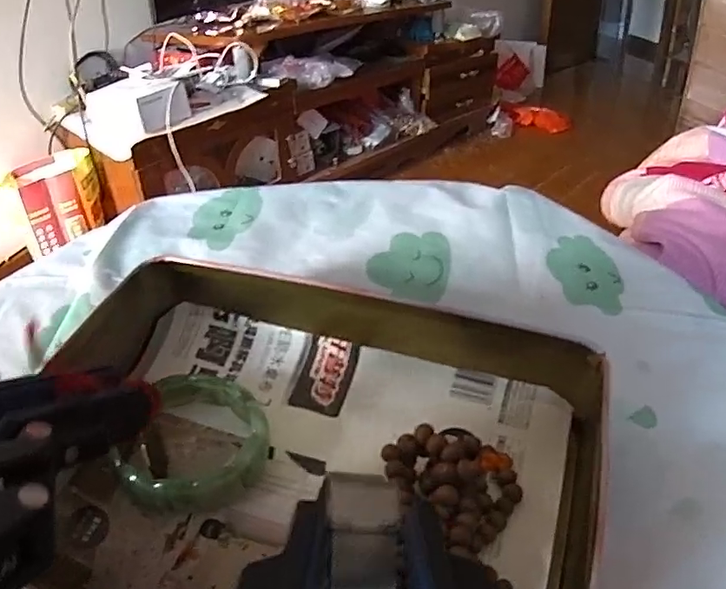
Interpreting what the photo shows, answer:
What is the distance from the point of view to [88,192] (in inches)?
44.82

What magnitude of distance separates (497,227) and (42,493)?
0.877ft

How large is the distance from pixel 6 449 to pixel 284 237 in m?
0.213

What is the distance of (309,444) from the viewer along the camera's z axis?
19.9 cm

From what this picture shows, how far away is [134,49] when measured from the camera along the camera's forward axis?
49.45 inches

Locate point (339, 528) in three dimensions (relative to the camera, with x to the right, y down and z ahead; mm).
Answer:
(-5, 51, 109)

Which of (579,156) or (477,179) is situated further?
(579,156)

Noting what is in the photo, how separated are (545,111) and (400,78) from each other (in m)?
0.895

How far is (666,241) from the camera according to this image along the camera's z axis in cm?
43.1

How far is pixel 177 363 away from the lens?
0.754 feet

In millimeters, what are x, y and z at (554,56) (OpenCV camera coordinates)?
(1117, -1454, 2809)

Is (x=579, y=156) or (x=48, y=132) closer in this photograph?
(x=48, y=132)

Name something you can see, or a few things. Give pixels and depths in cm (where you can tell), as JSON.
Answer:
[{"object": "metal tray", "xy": [584, 451]}, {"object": "green jade bangle", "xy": [201, 455]}, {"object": "silver metal watch band", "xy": [362, 555]}, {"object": "cloth", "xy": [705, 486], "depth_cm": 17.0}, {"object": "brown bead bracelet", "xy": [462, 477]}, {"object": "cluttered wooden TV cabinet", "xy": [306, 113], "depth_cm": 138.7}]

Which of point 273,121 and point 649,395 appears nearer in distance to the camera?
point 649,395

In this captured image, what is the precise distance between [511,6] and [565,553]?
280.4 cm

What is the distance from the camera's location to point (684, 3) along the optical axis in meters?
3.057

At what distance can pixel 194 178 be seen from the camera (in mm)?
1125

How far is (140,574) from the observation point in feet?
0.505
